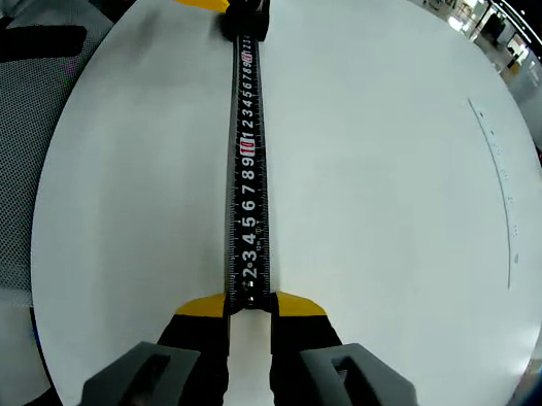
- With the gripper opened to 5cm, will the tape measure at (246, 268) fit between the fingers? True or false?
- True.
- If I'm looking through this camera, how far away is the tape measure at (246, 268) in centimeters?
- 11.0cm.
